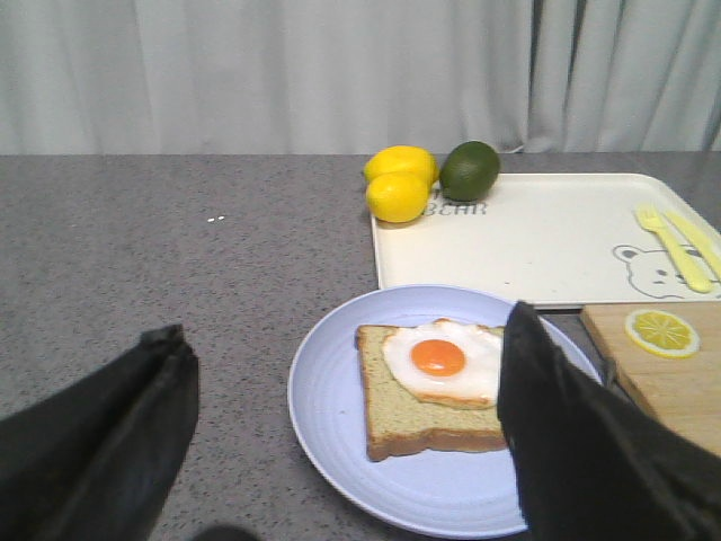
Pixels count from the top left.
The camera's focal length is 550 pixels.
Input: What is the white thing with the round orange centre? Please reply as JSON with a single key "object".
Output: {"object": "fried egg"}
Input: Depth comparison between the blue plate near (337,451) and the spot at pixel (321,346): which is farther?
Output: the spot at pixel (321,346)
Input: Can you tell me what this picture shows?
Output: A dark speckled tabletop holds a pale blue plate of toy-like food, a white tray with a bear drawing and yellow cutlery, some yellow and dark green fruit, and a brown board, with dark gripper fingers in the foreground and a light curtain behind.
